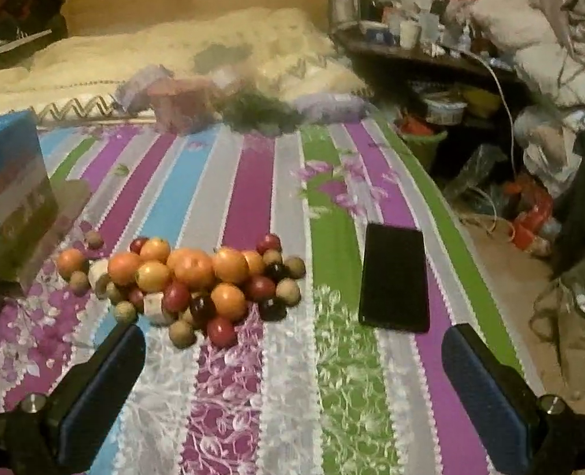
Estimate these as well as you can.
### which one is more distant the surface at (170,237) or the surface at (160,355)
surface at (170,237)

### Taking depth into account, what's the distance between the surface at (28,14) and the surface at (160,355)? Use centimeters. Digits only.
189.5

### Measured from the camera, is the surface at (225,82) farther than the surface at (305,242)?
yes

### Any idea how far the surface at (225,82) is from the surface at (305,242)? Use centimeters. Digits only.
51.1

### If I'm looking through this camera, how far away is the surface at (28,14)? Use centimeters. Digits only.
112.9

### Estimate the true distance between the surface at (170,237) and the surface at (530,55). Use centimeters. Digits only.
133.5

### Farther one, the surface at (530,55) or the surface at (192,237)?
surface at (530,55)

